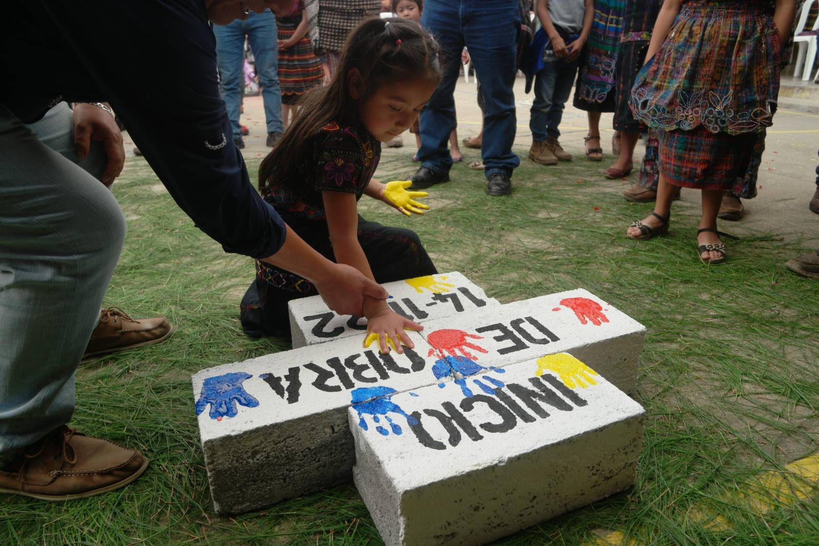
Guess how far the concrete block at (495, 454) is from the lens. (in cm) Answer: About 98.4 centimeters.
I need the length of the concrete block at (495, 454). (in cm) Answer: About 37.0 centimeters.
